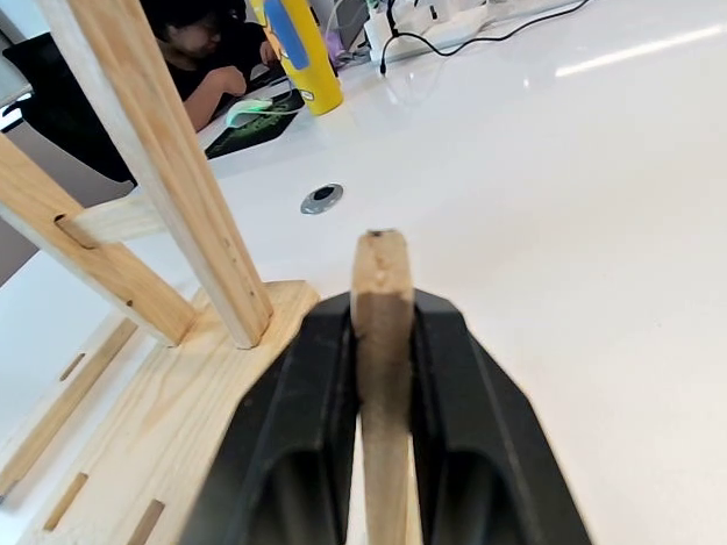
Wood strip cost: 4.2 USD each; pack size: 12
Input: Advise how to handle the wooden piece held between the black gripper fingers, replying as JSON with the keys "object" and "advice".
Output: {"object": "wooden piece", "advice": "Keep a firm, steady grip on its sides and move it slowly so it doesn't slip or knock into the other wooden parts."}
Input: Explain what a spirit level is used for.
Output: A spirit level is used to check whether a surface is perfectly horizontal or vertical.
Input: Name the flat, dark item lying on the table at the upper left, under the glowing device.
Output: It looks like a black mouse pad with a green pattern.
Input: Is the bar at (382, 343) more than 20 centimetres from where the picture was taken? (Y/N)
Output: N
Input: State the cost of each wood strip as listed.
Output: Each wood strip costs 4.2 USD.
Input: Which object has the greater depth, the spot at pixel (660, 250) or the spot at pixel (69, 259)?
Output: The spot at pixel (69, 259)
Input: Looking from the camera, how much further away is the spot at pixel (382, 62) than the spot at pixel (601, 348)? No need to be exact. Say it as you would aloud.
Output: Forty-eight centimetres
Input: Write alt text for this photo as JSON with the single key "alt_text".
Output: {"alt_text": "A black gripper holds a strip of light wood above a white table, beside a partly assembled wooden frame, with a person in the background."}
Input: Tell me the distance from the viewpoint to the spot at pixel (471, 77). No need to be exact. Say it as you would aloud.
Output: Fifty-one centimetres
